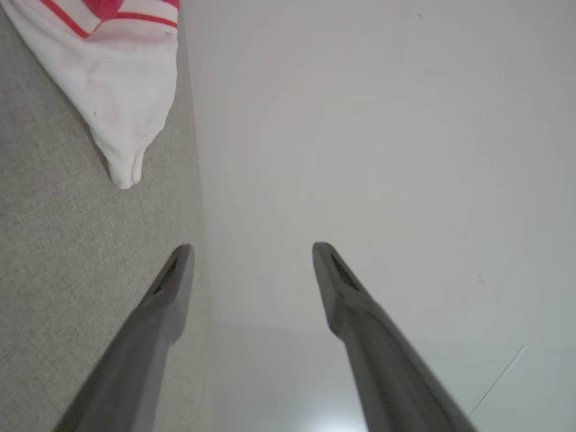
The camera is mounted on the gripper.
Along the viewing direction, how far away is point (530, 32)? Roughly is fine.
Around 17 inches.
From the camera, how far is point (72, 292)? Roughly is fine.
It's 6 inches away.
Find the depth of point (42, 347). Roughly is fine.
About 6 inches from the camera.
i need the depth for point (472, 44)
Roughly is fine.
17 inches, roughly.
